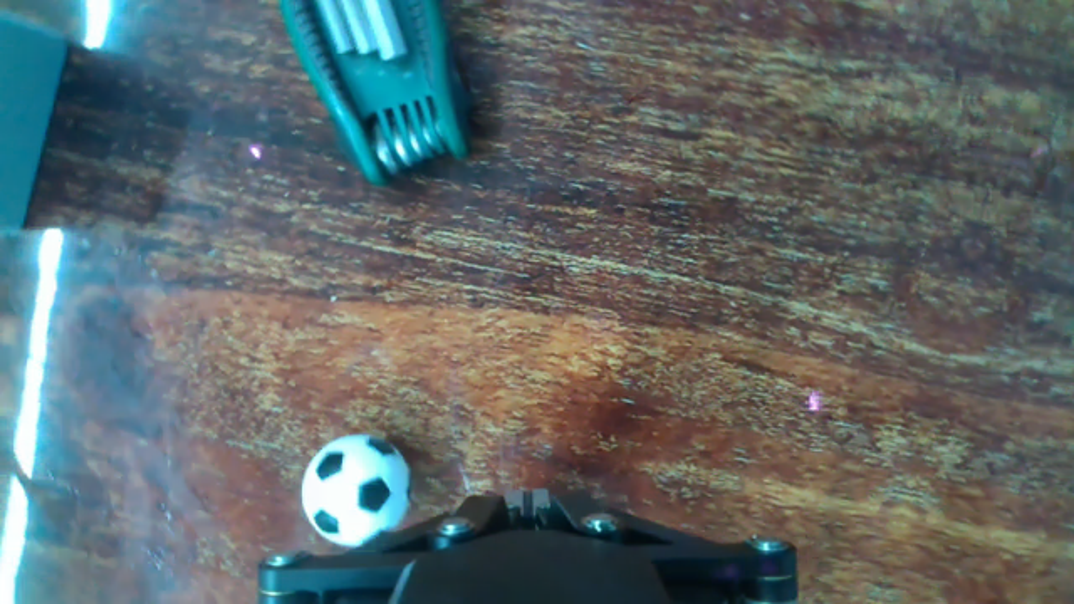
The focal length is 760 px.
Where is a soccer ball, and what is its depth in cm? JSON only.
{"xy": [356, 480], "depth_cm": 23.9}
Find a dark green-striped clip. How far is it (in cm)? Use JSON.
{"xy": [371, 42], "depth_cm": 24.1}
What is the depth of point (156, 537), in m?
0.279
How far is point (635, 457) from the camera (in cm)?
27.2
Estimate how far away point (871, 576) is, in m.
0.275
